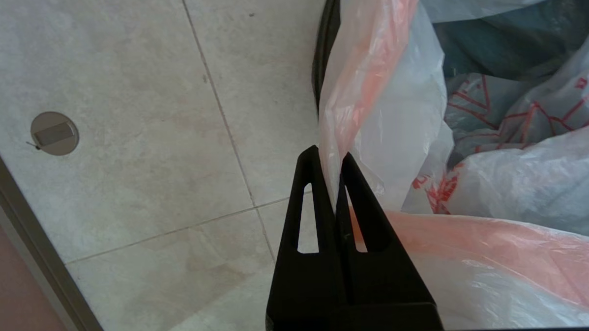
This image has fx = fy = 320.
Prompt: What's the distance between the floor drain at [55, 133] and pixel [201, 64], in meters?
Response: Around 0.226 meters.

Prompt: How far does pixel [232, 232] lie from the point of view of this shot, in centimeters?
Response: Maybe 48.6 centimeters.

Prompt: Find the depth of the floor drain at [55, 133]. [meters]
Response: It's about 0.439 meters away.

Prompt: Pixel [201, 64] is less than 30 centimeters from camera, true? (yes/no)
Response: no

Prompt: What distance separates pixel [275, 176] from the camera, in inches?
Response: It's 18.6 inches away.

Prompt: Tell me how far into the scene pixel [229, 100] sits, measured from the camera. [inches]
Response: It's 17.5 inches away.

